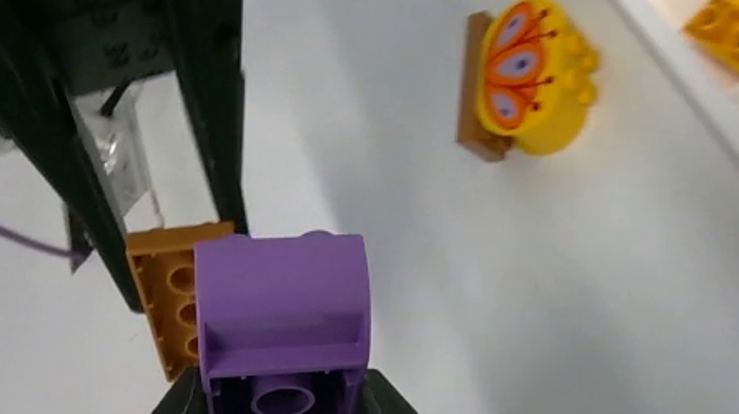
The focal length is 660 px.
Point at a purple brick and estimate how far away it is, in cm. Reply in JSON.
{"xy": [282, 341], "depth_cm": 12.0}
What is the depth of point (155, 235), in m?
0.192
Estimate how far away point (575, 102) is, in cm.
27.8
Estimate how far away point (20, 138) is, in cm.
17.0
